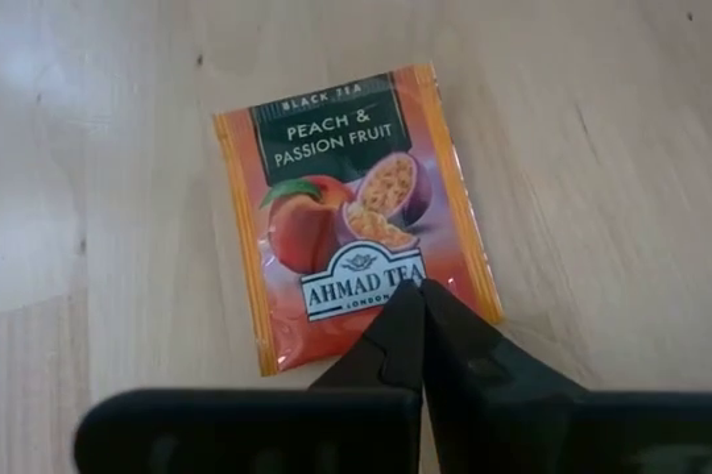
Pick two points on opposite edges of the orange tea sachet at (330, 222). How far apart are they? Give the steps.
True span ≈ 6.0 cm
Endpoints: (242, 243), (464, 191)
Apparent span = √((464 - 242)² + (243 - 191)²) = 228 px
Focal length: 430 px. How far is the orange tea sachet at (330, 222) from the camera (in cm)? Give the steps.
Depth = focal length × true span / apparent span = 430 × 6.0 / 228 = 11.3 cm
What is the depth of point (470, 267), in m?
0.104
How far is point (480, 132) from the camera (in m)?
0.114
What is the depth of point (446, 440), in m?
0.079
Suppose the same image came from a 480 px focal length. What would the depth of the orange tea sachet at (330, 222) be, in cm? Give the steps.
Depth = focal length × true span / apparent span = 480 × 6.0 / 228 = 12.6 cm
